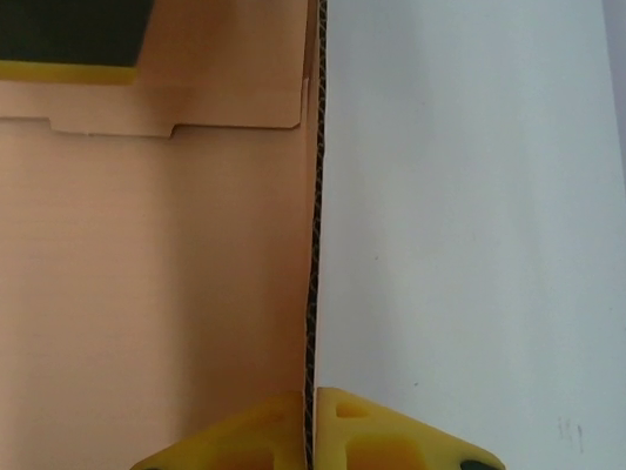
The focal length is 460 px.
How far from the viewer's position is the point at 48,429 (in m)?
0.126

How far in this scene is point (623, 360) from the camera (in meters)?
0.373

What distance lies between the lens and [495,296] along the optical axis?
273mm

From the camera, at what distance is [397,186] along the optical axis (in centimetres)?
22.8

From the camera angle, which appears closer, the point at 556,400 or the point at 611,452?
the point at 556,400

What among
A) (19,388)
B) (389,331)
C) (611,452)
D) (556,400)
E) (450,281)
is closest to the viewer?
(19,388)

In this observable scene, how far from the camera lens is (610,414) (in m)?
0.354

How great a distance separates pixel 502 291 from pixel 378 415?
22.3 centimetres

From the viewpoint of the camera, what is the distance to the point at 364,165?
21.5cm

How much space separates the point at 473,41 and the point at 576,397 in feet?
0.821

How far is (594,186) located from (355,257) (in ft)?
0.824

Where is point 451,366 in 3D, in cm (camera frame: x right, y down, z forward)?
(7.3, 7.0, 24.6)

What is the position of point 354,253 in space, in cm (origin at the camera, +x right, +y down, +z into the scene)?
(1.8, 0.8, 20.8)

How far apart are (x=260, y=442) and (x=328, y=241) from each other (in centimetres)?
13.2

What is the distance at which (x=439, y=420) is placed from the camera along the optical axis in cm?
23.7

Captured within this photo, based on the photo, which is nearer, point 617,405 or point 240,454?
point 240,454

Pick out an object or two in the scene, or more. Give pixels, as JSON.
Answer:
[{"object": "paper box", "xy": [118, 284]}]

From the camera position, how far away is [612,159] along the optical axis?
37.7cm
